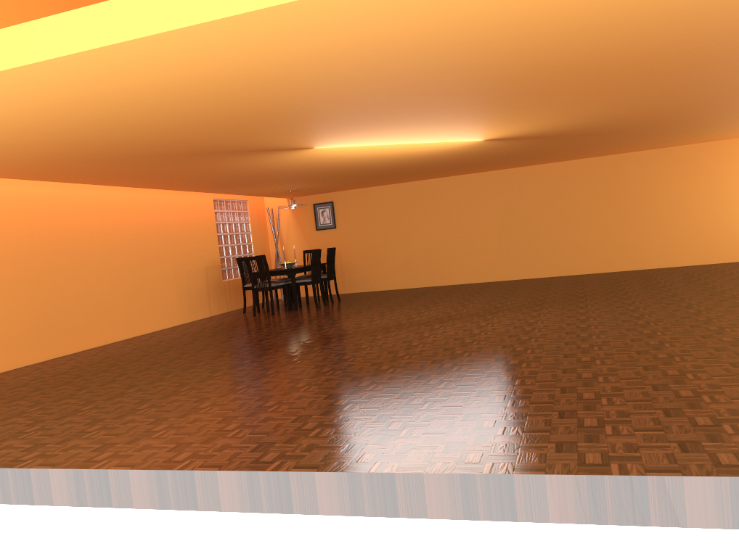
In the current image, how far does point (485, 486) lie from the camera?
222 cm

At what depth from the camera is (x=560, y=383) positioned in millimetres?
3347

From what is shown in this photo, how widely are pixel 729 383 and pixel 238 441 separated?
2.29m

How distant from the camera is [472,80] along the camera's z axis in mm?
3797

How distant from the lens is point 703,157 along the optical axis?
905 cm

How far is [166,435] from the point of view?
3146mm

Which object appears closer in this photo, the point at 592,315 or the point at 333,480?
the point at 333,480

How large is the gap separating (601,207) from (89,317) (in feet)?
23.3

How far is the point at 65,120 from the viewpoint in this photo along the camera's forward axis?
3691mm

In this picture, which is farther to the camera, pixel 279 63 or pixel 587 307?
pixel 587 307

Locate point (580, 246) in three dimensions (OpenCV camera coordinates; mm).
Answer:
(3162, -463, 9657)

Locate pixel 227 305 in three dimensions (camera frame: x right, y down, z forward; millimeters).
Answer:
(-2145, 433, 9726)

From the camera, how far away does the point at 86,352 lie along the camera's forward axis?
6656mm

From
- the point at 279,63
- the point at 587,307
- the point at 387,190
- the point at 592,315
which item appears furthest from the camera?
the point at 387,190

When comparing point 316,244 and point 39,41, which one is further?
point 316,244

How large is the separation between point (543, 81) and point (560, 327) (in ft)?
6.53

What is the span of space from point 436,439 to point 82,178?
189 inches

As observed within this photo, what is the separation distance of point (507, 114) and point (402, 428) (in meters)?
3.09

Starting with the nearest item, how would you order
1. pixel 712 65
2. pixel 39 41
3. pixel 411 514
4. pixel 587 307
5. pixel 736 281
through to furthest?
pixel 411 514
pixel 39 41
pixel 712 65
pixel 587 307
pixel 736 281

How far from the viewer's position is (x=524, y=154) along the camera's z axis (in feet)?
26.7

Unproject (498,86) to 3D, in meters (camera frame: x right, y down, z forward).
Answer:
(0.81, -1.19, 4.03)

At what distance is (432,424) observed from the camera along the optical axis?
2.86 meters

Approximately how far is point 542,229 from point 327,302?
3.45 m
